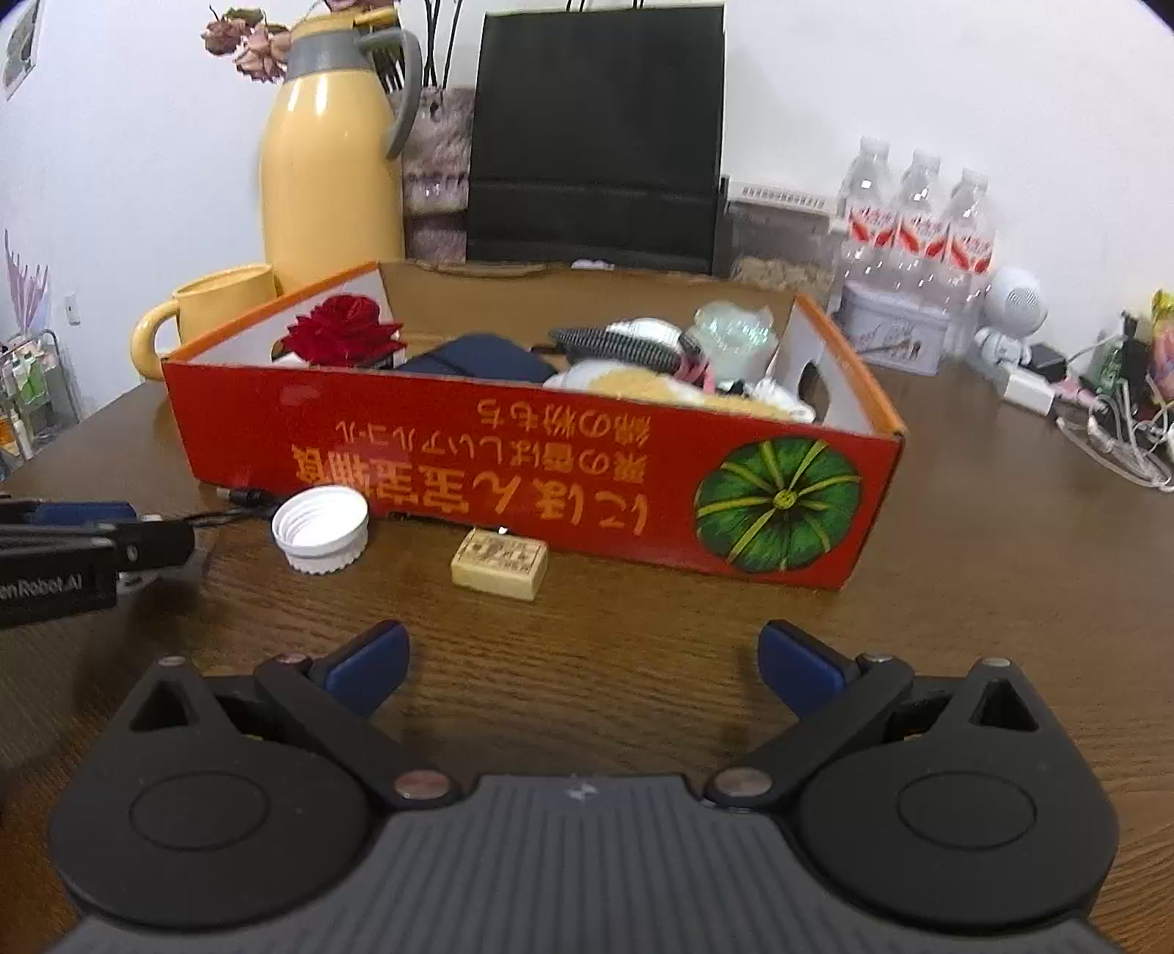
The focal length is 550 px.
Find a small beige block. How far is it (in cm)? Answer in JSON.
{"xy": [503, 564], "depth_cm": 19.3}
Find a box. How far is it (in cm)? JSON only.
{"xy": [711, 492], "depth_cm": 18.6}
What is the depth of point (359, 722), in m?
0.07
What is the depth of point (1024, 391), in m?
0.41
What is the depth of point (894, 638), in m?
0.18
